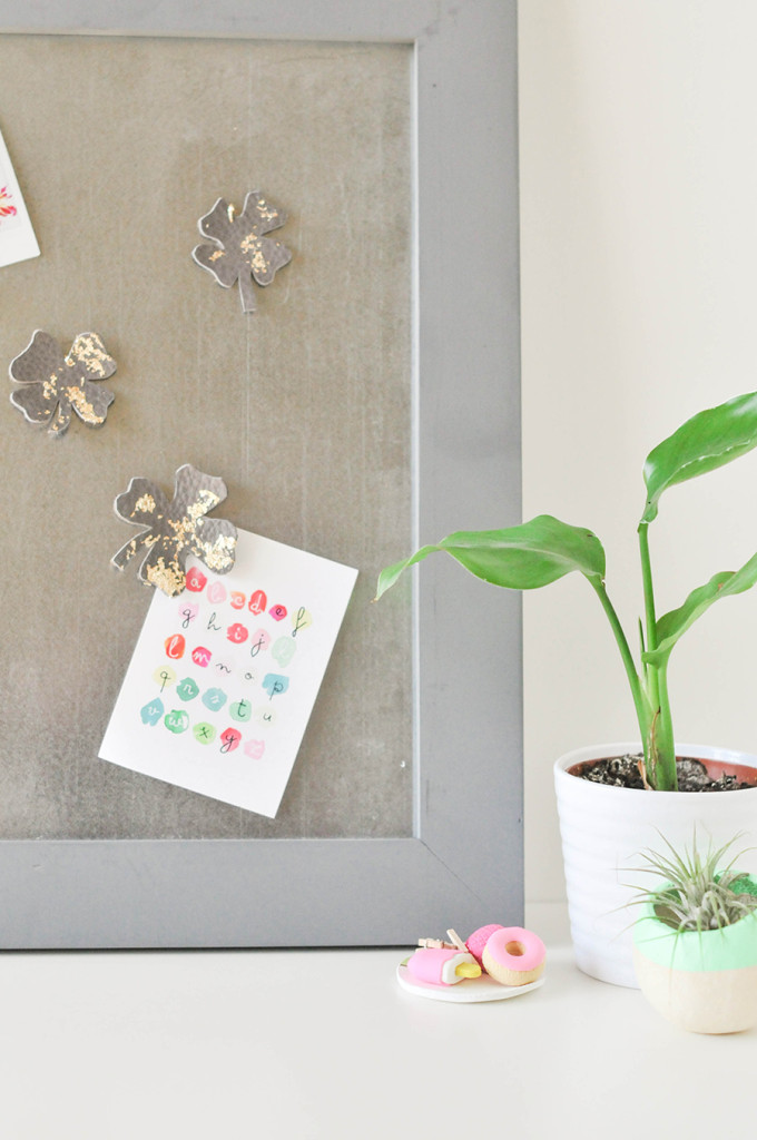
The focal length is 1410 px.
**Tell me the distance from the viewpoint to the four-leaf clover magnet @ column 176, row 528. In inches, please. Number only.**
22.8

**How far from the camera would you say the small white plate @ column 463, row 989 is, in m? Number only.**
0.518

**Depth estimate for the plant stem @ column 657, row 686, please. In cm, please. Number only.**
52.7

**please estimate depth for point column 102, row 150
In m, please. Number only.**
0.586

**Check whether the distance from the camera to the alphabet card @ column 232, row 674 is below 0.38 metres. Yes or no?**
no

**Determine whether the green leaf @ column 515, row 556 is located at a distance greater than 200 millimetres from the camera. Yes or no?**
yes

